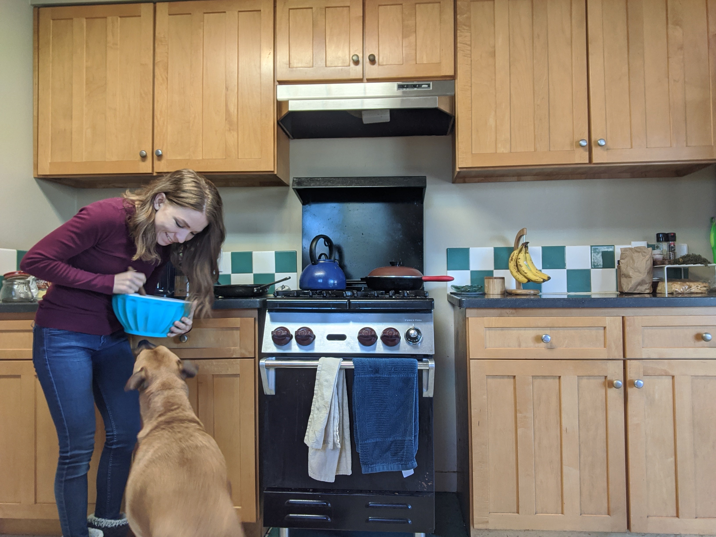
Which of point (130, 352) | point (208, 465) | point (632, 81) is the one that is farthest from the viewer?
point (632, 81)

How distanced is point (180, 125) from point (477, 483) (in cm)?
194

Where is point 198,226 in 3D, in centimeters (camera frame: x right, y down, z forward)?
(-51, -13, 149)

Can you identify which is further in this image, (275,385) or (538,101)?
(538,101)

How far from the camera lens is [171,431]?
129 cm

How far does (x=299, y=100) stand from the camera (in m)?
2.01

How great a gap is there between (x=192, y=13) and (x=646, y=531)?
9.09ft

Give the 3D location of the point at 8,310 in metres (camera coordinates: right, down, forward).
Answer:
(-1.32, 0.16, 1.78)

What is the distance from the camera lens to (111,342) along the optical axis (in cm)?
158

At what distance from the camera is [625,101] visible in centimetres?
198

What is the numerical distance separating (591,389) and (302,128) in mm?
1689

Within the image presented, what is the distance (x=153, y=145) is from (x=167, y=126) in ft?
0.36

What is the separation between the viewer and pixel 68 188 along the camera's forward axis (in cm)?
245

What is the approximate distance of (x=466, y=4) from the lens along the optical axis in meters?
2.03

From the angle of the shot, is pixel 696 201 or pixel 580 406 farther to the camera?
pixel 696 201

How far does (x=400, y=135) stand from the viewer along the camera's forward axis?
7.78 ft

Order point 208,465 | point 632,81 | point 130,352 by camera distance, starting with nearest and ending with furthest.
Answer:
point 208,465, point 130,352, point 632,81

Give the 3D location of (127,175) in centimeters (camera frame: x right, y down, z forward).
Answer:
(-106, -43, 217)

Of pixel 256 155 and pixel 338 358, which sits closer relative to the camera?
pixel 338 358

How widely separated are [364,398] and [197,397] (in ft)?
2.13

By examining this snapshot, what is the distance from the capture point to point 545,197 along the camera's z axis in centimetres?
232

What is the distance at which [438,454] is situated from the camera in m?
2.31

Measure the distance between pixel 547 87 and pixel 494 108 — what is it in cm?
24
